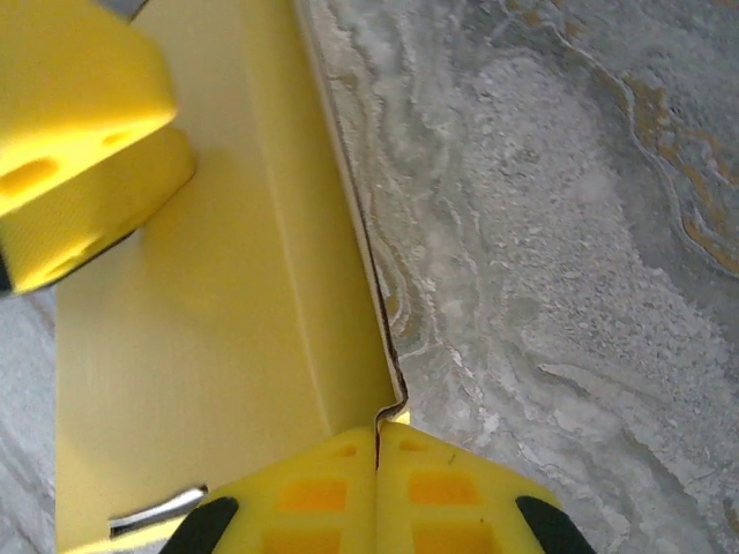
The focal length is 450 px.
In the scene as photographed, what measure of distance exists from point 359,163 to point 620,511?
7.19 inches

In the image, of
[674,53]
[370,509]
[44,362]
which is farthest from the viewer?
[44,362]

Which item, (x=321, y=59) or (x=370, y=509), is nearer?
(x=370, y=509)

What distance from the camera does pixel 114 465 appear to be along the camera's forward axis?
144 mm

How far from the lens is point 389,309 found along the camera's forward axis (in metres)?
0.206

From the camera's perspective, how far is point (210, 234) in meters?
0.127

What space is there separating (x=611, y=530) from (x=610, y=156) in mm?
150

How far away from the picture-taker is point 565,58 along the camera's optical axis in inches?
6.80

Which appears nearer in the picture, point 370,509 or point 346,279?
point 370,509

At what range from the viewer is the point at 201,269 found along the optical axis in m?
0.128

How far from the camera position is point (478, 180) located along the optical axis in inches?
7.39

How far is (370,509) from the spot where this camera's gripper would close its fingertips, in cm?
3.3

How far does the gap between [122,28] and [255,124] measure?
0.148ft

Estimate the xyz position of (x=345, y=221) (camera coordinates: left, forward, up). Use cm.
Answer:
(0.6, 11.6, 1.4)

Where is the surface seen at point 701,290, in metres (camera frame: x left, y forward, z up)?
(-0.122, 0.164, -0.005)

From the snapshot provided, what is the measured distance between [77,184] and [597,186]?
17.7 cm

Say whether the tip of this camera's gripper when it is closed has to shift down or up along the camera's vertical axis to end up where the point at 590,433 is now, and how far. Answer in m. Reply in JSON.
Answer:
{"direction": "down", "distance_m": 0.028}

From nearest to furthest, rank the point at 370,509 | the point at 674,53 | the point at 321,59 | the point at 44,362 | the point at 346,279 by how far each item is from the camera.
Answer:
1. the point at 370,509
2. the point at 346,279
3. the point at 674,53
4. the point at 321,59
5. the point at 44,362

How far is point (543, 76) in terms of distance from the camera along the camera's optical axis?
0.176 meters

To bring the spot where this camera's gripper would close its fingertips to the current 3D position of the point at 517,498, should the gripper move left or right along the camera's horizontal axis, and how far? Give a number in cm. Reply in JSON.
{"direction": "right", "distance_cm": 1.9}

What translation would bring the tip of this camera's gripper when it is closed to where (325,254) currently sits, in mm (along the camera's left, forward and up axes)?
(12, 18, 41)

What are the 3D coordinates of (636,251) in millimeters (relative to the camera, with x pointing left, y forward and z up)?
(-101, 170, 10)

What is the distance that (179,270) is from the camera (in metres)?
0.134

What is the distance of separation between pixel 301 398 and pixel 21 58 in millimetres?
77

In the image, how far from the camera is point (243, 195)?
0.396ft

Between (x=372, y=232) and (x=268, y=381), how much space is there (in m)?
0.112
